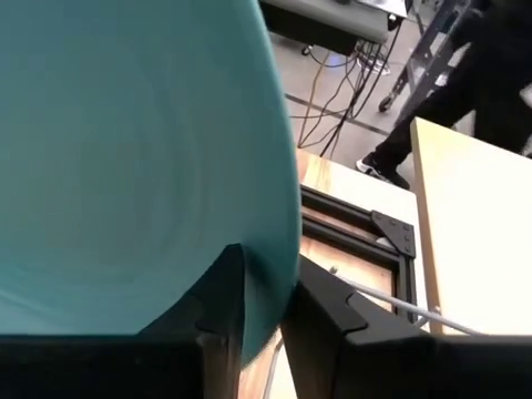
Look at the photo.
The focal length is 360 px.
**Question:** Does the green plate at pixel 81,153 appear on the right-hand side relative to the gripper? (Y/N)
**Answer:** N

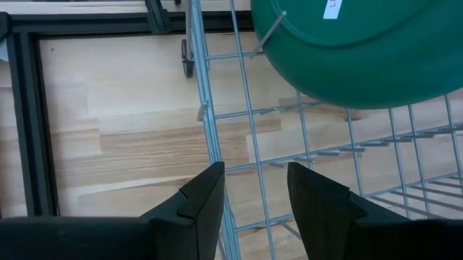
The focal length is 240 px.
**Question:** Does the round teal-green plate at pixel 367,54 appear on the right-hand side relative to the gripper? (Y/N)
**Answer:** Y

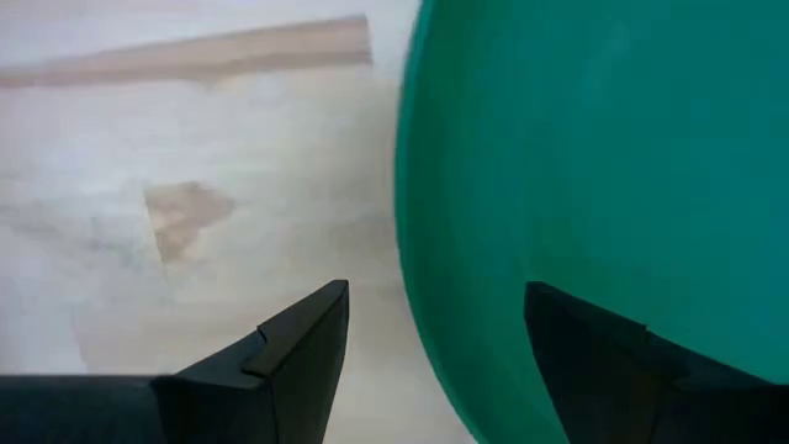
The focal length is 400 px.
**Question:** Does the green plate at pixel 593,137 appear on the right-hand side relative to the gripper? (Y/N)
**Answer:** Y

